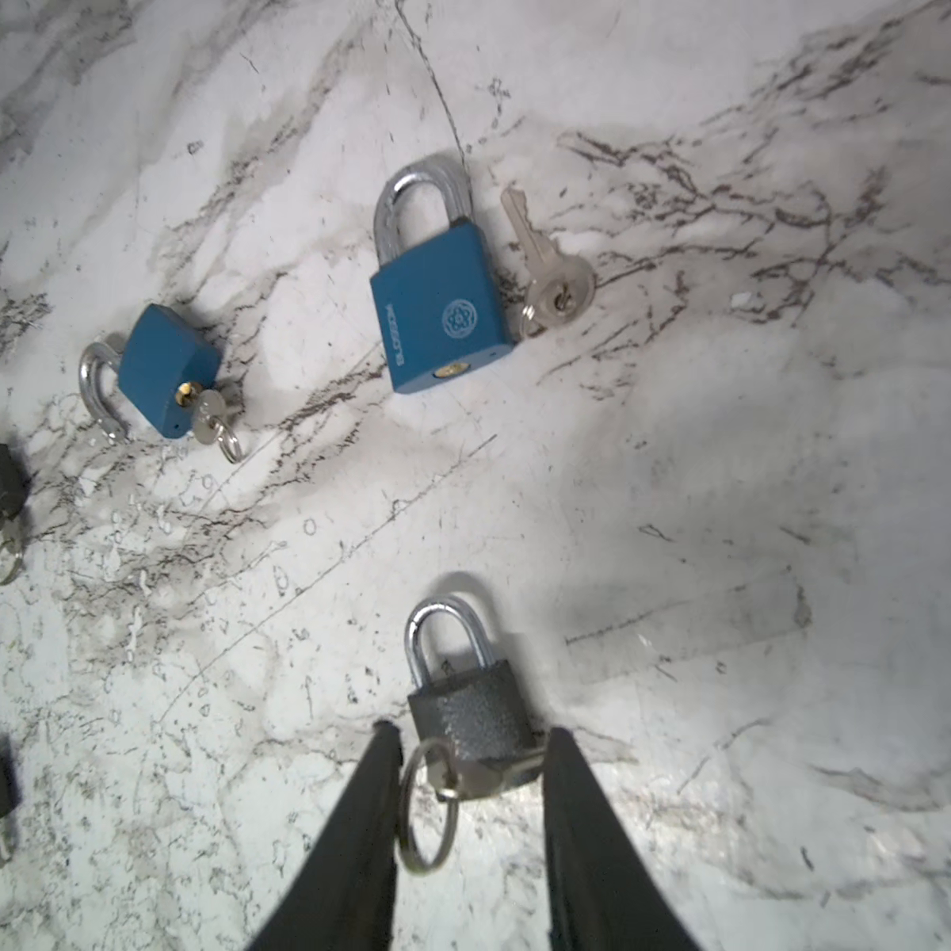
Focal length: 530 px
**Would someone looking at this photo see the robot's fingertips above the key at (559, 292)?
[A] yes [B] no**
[B]

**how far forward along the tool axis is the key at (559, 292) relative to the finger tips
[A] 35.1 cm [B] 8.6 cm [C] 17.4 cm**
[B]

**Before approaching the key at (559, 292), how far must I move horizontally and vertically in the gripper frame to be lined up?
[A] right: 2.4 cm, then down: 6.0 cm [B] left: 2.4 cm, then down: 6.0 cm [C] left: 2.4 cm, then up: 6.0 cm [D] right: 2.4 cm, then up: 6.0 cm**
[D]

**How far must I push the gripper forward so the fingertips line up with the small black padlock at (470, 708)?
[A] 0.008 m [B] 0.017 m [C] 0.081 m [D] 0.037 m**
[D]

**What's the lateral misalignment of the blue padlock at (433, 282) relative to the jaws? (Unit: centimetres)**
left: 1.0 cm

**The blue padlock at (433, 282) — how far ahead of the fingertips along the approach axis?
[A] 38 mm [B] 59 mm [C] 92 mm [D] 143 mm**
[C]

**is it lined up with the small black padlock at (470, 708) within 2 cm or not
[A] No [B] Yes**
[A]

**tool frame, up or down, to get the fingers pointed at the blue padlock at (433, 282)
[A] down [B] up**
[B]

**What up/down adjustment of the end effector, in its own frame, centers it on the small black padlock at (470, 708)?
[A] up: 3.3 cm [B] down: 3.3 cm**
[B]

